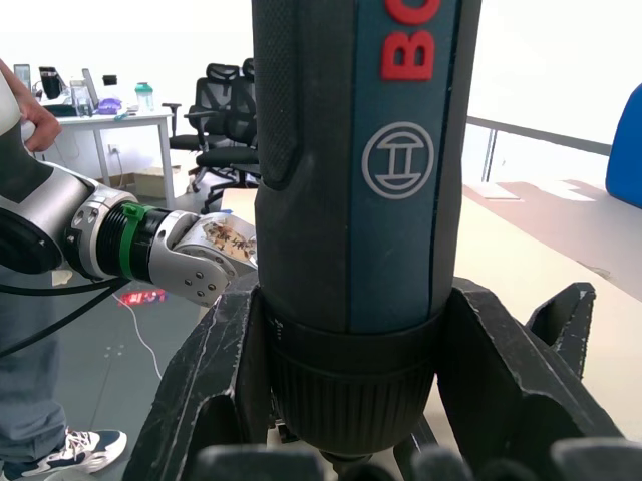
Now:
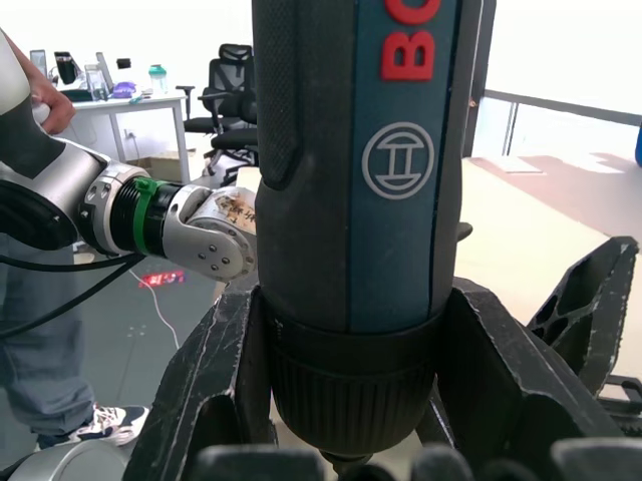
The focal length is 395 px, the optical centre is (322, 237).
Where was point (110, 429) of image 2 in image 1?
[83, 455]
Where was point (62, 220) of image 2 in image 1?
[48, 245]
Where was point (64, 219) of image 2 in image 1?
[50, 244]
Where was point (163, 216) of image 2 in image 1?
[150, 242]
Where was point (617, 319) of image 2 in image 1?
[578, 359]
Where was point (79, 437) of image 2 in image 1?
[49, 464]
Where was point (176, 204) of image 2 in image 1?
[163, 231]
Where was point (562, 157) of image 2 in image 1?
[537, 185]
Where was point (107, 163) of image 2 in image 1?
[95, 188]
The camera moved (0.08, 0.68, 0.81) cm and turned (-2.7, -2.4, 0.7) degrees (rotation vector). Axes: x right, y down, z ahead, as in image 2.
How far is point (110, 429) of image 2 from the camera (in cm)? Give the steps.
In image 1: (83, 455)
Lens distortion: small
Corrected for the turn = (83, 455) rotated by (2.7, 2.4, -0.7) degrees = (113, 429)
Parallax in x = 113 - 110 = 3 px, too small to triangulate
Estimated depth ≈ 98.4 cm
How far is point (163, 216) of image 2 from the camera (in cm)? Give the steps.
In image 1: (150, 242)
Lens distortion: small
Corrected for the turn = (150, 242) rotated by (2.7, 2.4, -0.7) degrees = (169, 225)
Parallax in y = 225 - 216 = 9 px, too small to triangulate
Estimated depth ≈ 25.7 cm
